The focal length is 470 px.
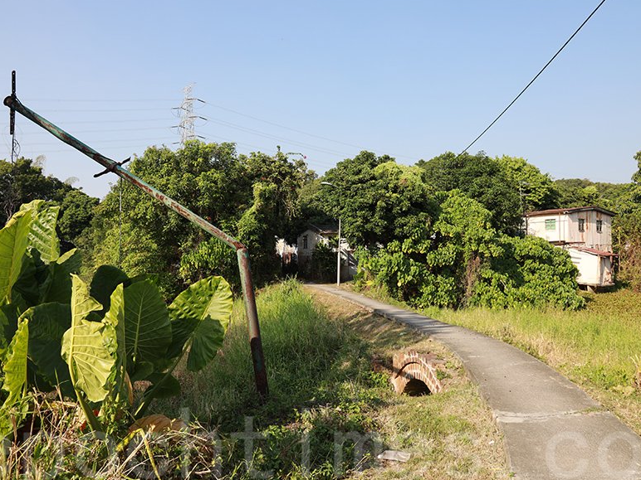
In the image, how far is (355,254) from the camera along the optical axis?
1841cm

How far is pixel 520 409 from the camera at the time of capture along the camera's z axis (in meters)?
4.57

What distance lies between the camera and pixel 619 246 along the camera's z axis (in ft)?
90.6

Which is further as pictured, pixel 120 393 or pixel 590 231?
pixel 590 231

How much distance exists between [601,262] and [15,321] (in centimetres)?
2831

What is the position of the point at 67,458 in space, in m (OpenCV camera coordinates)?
(-1.34, 1.16, 2.53)

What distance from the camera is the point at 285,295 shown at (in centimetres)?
1255

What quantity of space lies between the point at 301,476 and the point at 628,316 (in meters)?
16.5

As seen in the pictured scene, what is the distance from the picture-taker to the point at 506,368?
5.98 metres

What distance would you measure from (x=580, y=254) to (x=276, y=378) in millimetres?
24303

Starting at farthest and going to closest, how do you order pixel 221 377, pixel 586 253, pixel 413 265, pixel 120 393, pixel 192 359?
1. pixel 586 253
2. pixel 413 265
3. pixel 221 377
4. pixel 192 359
5. pixel 120 393

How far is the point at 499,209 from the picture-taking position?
78.9 ft

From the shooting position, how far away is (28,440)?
2552 mm

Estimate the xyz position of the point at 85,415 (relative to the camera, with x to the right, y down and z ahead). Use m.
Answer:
(-1.32, 0.99, 2.69)

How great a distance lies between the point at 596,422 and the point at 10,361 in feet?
14.9

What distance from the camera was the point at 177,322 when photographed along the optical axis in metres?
3.59

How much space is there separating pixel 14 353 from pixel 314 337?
6.46m

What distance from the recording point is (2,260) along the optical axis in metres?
2.79

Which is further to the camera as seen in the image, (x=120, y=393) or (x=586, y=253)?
(x=586, y=253)

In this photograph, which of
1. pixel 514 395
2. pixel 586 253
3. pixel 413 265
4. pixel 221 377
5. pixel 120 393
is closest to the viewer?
pixel 120 393

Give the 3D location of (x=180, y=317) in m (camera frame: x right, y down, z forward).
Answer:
(-1.06, 0.59, 3.59)

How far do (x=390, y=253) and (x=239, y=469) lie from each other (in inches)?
569

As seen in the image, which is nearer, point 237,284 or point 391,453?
point 391,453
